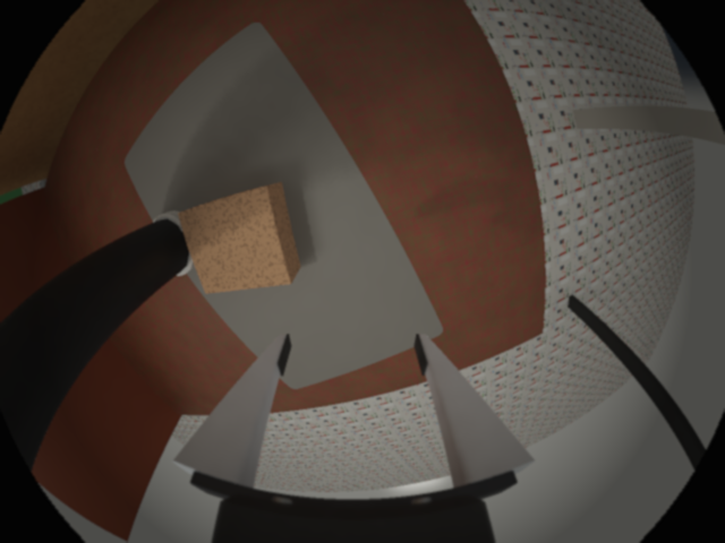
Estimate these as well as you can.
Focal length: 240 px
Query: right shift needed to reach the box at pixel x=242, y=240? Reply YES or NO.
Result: NO
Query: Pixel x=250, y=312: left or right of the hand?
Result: left
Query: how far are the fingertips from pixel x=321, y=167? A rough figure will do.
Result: 19 centimeters
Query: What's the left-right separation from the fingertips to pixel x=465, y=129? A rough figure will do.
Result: right 12 centimeters
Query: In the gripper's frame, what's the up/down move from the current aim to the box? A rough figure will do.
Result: up 2 centimeters
